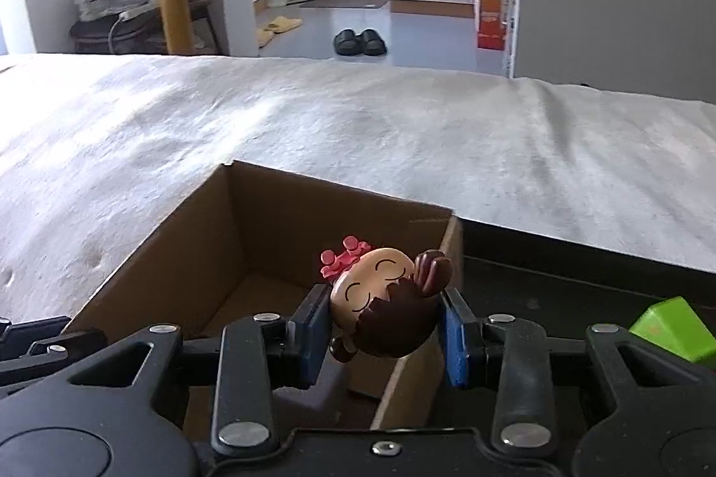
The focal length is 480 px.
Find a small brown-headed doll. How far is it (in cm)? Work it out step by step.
Position in the image: (385, 304)
Edges: (330, 301), (441, 292)
Span in pixels = √((441 − 330)² + (301 − 292)²) = 111 px
Actual span ≈ 2.8 cm
Depth = focal length × actual span ÷ span in pixels = 480 × 2.8 ÷ 111 = 12.1 cm
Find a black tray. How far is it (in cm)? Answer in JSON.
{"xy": [567, 287], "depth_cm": 30.7}
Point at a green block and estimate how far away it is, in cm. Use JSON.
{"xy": [670, 325], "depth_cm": 22.1}
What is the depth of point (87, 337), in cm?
16.7
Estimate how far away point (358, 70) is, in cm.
69.0
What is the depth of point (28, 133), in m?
0.555
